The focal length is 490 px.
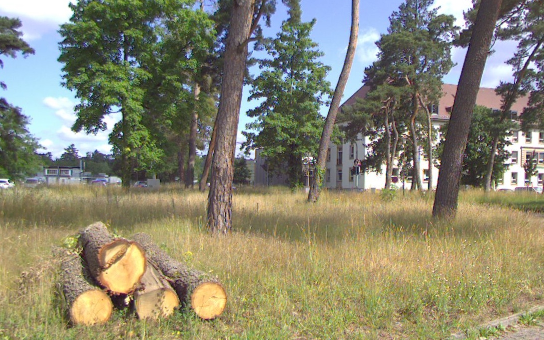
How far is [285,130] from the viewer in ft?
115

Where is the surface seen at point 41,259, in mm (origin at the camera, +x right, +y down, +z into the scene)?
(-2327, 876, 4942)

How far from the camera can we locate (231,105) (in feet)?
30.5

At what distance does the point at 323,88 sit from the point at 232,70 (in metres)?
32.0

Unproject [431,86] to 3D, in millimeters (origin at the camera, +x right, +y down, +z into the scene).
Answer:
(15882, -7961, 49724)

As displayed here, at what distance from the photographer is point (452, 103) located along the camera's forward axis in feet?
41.4

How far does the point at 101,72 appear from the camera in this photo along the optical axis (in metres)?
32.0

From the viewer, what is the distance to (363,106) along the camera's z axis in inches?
1855

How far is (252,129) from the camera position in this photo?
39.4 metres

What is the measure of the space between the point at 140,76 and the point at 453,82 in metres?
24.5

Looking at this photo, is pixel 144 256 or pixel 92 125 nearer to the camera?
pixel 144 256

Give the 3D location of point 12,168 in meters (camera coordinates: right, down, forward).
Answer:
(-34.13, -0.08, 64.66)

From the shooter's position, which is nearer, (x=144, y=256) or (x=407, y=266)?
(x=144, y=256)

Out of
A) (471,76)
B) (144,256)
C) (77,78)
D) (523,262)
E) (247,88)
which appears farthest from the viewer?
(247,88)

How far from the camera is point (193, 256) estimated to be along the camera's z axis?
531 cm

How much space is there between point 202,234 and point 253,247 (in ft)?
4.08

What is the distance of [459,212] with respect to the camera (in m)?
13.4

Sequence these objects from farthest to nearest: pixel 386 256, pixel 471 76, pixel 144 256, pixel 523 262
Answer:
pixel 471 76 > pixel 523 262 > pixel 386 256 > pixel 144 256

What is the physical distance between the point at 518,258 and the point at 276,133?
27612mm

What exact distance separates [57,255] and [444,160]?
1004cm

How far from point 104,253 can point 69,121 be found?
31.8m

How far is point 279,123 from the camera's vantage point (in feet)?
116

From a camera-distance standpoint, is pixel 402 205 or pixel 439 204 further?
pixel 402 205
